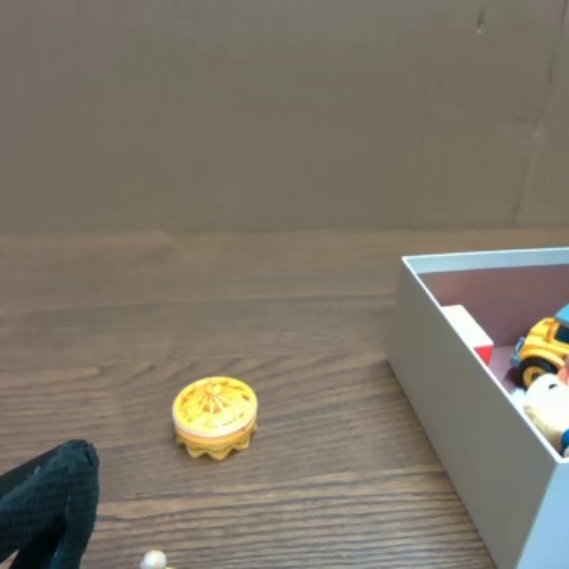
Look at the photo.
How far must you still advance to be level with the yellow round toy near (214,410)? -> 7.0 inches
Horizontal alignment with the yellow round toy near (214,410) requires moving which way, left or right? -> left
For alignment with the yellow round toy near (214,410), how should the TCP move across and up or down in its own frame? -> left 3.3 inches; down 5.3 inches
